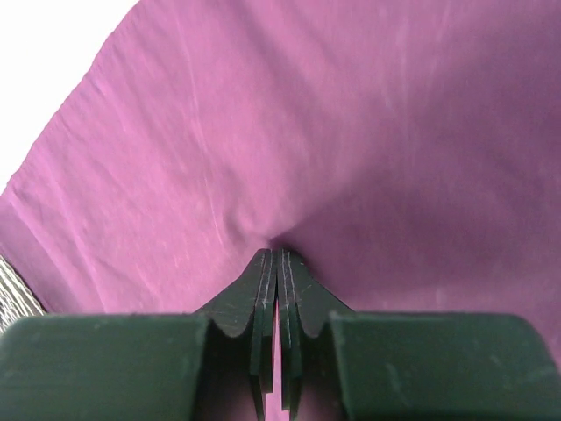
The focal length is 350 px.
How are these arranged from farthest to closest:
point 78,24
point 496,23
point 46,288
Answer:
1. point 46,288
2. point 78,24
3. point 496,23

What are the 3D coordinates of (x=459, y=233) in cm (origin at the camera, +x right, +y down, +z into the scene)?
(6.0, 0.8, 11.5)

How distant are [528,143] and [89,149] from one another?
0.179 m

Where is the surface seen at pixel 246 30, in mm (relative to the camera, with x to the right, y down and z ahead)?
(-11, -62, 118)

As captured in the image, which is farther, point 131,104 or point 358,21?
point 131,104

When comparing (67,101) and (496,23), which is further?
(67,101)

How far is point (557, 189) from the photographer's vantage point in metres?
0.099

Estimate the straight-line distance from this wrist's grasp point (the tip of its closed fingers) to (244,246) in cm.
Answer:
1.3

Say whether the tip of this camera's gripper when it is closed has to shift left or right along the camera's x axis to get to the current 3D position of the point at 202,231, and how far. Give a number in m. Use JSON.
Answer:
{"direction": "left", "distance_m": 0.033}

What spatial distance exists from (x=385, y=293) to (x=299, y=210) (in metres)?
0.047

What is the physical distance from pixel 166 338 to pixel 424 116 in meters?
0.101

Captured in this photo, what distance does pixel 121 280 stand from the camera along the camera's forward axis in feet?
0.649

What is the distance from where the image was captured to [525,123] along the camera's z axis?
0.096 meters

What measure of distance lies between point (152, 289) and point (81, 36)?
0.127m

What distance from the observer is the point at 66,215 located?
195 millimetres

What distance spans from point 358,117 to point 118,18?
103 mm

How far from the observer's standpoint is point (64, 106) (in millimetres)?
165

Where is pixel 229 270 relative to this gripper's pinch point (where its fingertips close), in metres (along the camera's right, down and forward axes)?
(-0.020, 0.010, 0.013)

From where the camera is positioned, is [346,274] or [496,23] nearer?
[496,23]

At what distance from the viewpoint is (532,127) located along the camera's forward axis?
0.096 m

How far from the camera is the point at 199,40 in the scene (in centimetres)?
12.6

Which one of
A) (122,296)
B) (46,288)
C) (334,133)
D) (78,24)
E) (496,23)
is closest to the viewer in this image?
(496,23)

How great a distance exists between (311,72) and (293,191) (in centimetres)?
4.3

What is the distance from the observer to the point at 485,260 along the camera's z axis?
0.376ft

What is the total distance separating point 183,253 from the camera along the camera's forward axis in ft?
0.556

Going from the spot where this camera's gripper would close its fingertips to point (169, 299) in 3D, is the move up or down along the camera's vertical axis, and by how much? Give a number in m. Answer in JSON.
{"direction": "down", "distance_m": 0.030}

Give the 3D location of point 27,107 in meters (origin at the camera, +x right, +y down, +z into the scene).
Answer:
(-0.130, -0.053, 0.176)
